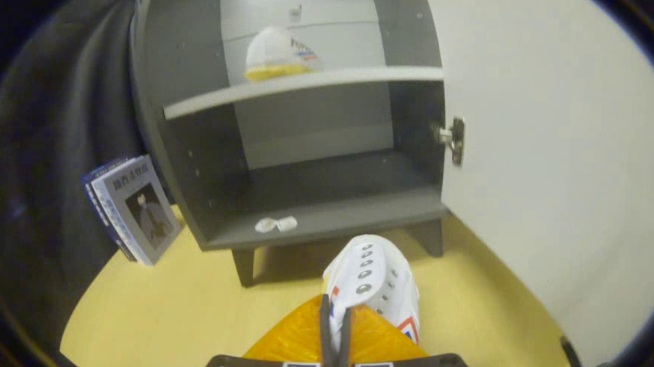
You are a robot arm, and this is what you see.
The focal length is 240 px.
How far would I have to move to get from the grey shoe cabinet at (309, 214) to the yellow sole at (277, 72) in a straight line?
about 19.9 cm
Range to the yellow sole at (277, 72)?
about 22.5 cm
Taking depth into account, what's the distance between the metal hinge at (453, 138) and the yellow floor at (174, 319)?
about 49.0 cm
